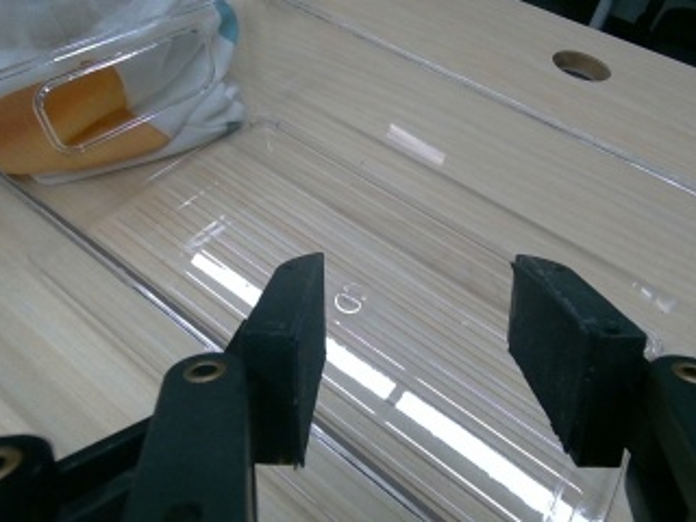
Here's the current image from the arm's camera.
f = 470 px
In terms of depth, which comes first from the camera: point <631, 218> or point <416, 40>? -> Point <631, 218>
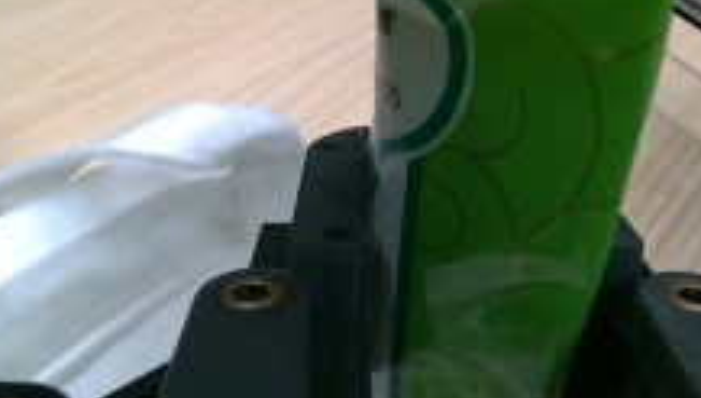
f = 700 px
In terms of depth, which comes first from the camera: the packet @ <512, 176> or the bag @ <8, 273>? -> The packet
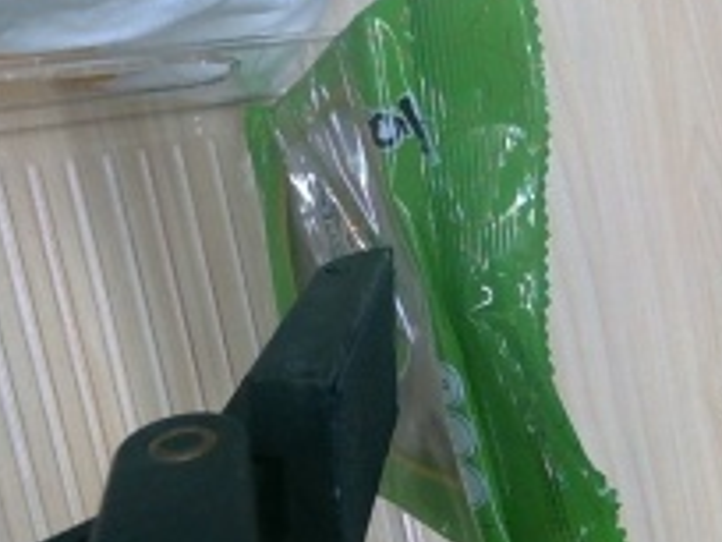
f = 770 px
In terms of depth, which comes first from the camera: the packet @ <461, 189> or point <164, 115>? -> The packet @ <461, 189>
